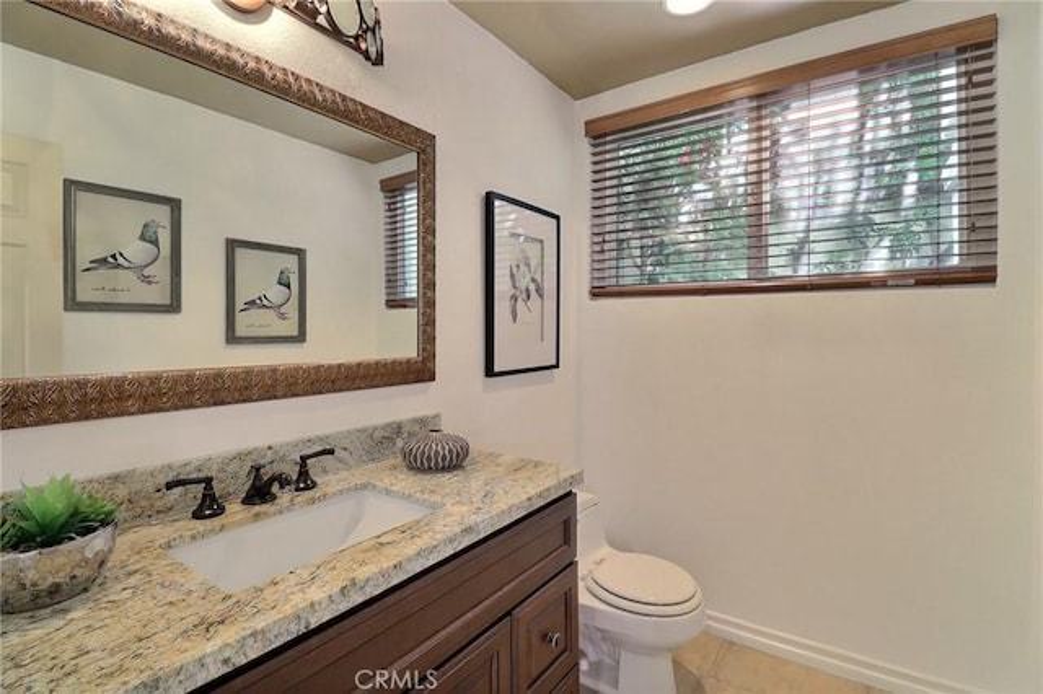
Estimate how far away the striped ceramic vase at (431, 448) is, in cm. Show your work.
Edges: (401, 450), (470, 450)
Physical size ≈ 19.0 cm
Size in the image = 470 − 401 = 69 px
Focal length ≈ 480 px
Depth = focal length × physical size / size in the image = 480 × 19.0 / 69 = 132.2 cm
